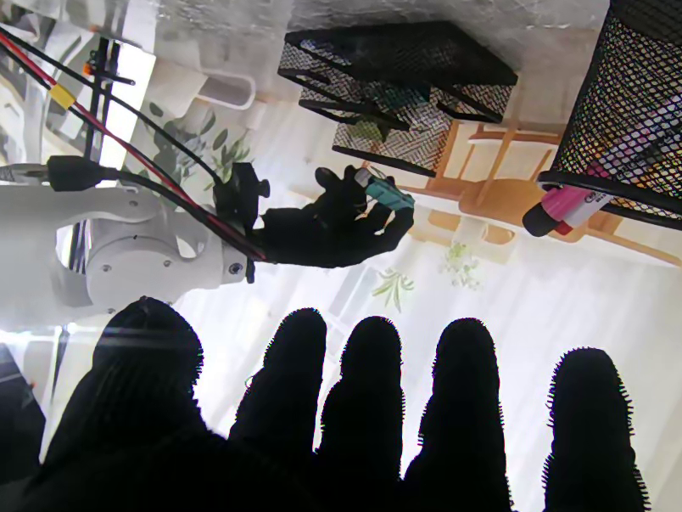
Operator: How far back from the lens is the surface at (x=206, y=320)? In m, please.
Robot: 0.998 metres.
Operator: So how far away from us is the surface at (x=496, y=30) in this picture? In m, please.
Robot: 0.313 metres.
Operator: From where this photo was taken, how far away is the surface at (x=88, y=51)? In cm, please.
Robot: 107.2 centimetres.
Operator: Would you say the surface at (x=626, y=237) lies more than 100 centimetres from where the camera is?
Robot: Nope.
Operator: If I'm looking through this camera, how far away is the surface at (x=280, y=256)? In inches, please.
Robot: 18.2 inches.
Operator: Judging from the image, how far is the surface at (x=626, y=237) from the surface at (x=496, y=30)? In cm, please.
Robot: 27.5 centimetres.
